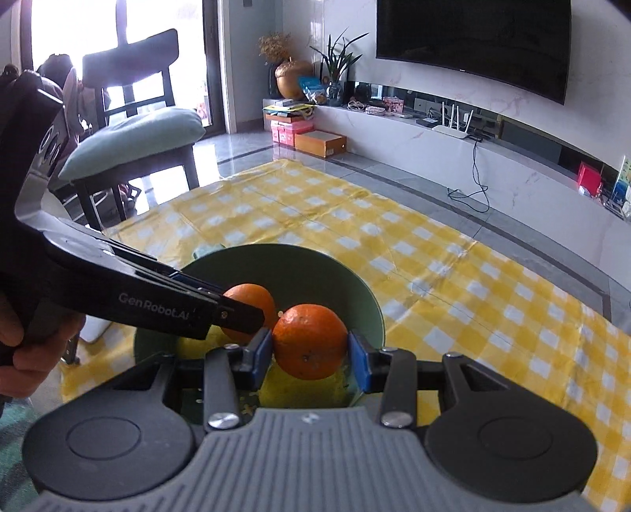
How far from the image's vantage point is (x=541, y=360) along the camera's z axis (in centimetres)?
25.3

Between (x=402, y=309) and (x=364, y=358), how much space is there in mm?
238

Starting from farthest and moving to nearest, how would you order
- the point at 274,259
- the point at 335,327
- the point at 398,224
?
1. the point at 398,224
2. the point at 274,259
3. the point at 335,327

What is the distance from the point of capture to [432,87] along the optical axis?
148.6cm

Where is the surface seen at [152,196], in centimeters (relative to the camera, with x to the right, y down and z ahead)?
(-94.0, -40.7, 154.4)

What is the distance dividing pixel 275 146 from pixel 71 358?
2114 mm

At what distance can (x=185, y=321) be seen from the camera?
0.405 ft

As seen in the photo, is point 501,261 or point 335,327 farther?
point 501,261

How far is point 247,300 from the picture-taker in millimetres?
201

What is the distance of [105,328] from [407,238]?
0.437 meters

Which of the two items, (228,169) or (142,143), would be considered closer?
(142,143)

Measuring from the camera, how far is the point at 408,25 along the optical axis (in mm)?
1254

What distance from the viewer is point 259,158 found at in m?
1.903

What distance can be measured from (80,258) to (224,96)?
2674 mm

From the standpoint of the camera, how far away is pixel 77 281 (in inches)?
3.21

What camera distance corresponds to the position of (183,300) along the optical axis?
12.1 cm

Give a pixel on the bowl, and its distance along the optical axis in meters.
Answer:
(355,283), 0.251 meters

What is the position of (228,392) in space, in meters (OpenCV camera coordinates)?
(-0.021, 0.033, 0.070)
